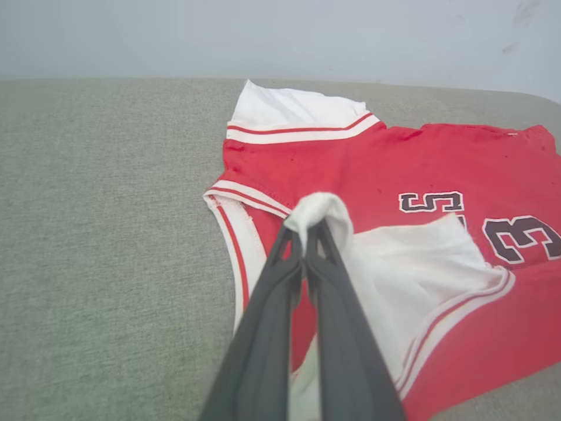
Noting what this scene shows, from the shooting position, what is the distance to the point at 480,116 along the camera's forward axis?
388mm

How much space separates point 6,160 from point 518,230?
1.488ft

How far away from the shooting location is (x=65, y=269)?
19.1 centimetres

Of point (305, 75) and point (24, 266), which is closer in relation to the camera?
point (24, 266)

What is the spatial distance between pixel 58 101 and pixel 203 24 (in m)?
0.280

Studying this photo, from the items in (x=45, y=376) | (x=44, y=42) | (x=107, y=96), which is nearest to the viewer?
(x=45, y=376)

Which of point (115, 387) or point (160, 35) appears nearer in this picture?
point (115, 387)

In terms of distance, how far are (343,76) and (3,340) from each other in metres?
0.635

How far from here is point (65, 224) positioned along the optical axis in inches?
8.29

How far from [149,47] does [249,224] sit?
440 millimetres

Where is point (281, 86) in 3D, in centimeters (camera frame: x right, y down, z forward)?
(0.2, -16.8, 38.3)

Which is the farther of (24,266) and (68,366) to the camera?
(24,266)

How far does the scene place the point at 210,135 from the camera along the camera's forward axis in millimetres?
286

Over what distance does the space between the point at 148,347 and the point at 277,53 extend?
1.737 feet

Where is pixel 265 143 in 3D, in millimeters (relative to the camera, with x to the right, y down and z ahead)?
(-13, -63, 270)

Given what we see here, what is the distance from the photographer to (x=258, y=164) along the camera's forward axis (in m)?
0.260

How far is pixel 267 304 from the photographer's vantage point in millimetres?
69

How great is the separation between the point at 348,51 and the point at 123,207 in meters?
0.528

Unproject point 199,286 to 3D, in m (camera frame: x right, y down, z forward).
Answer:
(-0.051, 0.049, 0.192)

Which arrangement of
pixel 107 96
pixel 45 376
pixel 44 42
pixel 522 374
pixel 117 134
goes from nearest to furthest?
pixel 45 376
pixel 522 374
pixel 117 134
pixel 107 96
pixel 44 42

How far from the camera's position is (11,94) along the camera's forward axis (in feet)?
1.017

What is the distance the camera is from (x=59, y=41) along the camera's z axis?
1.512 ft

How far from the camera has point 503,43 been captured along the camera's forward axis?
599mm
